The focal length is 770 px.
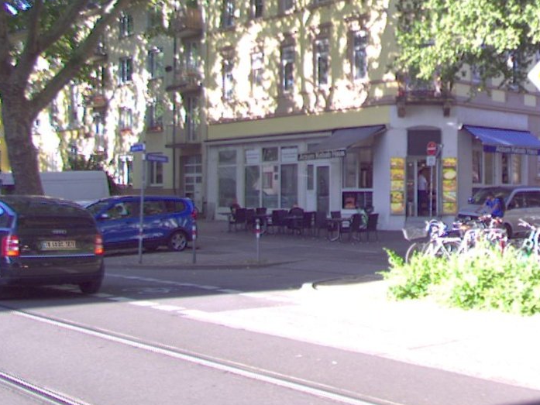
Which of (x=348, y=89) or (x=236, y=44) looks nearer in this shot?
(x=348, y=89)

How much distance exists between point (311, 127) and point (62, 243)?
2219cm

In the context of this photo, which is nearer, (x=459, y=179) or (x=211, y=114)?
(x=459, y=179)

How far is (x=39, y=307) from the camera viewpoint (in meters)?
11.5

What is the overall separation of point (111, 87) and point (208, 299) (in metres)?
38.4

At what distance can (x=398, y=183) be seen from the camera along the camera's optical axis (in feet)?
96.0

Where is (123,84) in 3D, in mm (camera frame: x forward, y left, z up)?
(47626, 8203, 6704)

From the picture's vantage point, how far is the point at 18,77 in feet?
90.3

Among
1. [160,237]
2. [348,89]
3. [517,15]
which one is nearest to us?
[517,15]

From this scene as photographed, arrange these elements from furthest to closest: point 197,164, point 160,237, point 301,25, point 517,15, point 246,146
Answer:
point 197,164 > point 246,146 > point 301,25 > point 160,237 > point 517,15

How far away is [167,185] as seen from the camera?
43221mm

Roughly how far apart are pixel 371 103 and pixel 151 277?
1596 centimetres

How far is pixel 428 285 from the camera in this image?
11462 millimetres

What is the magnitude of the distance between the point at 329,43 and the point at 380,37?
299 cm

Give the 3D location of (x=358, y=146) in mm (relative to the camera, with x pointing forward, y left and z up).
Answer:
(31954, -3633, 2249)

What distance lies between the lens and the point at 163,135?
43649 mm

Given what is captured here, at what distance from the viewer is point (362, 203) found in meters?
30.8

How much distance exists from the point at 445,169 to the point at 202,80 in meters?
15.8

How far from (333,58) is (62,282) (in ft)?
72.4

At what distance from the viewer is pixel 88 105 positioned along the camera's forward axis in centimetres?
4881

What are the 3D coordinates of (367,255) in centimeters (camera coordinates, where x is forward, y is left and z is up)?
(2069, -262, -138)

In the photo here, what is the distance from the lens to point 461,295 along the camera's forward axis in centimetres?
988

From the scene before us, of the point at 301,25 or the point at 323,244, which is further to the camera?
the point at 301,25
